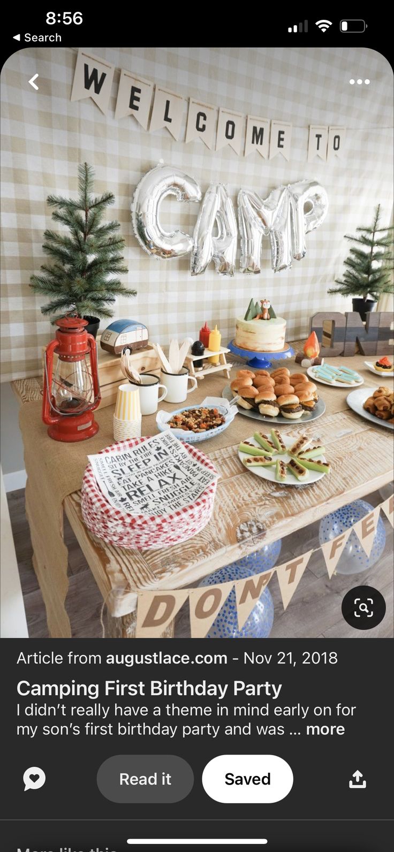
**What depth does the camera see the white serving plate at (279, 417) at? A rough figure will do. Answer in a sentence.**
The distance from the camera to the white serving plate at (279, 417) is 5ft.

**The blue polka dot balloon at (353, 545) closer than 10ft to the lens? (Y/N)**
Y

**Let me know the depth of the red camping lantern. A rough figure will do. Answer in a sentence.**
Relative to the camera, the red camping lantern sits at a depth of 5ft.

